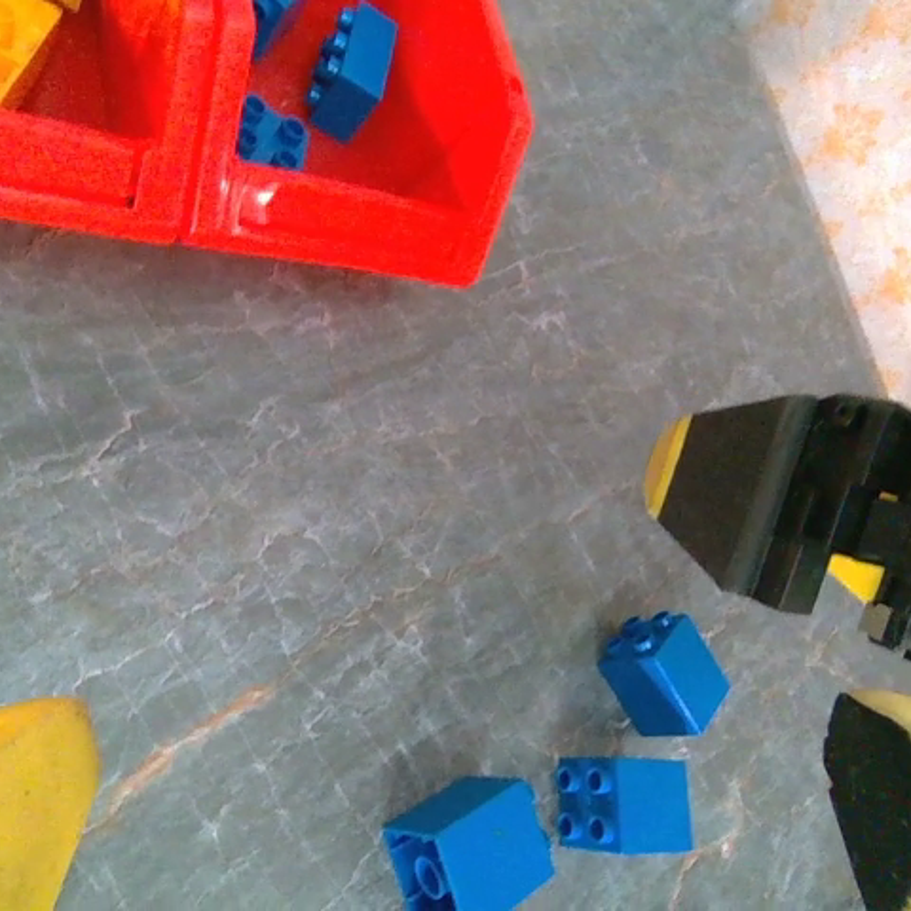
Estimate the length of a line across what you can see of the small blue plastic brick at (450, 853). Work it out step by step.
Physical span ≈ 4.8 cm
Opposite edges: (396, 870), (539, 827)
Span in pixels = √((539 - 396)² + (870 - 827)²) = 149 px
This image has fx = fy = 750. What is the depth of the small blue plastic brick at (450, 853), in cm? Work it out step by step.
Depth = focal length × physical span / span in pixels = 750 × 4.8 / 149 = 24.2 cm
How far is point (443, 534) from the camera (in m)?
0.294
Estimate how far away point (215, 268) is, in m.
0.271
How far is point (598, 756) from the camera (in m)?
0.304
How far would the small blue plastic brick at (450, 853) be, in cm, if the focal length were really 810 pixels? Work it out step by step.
Depth = focal length × physical span / span in pixels = 810 × 4.8 / 149 = 26.1 cm
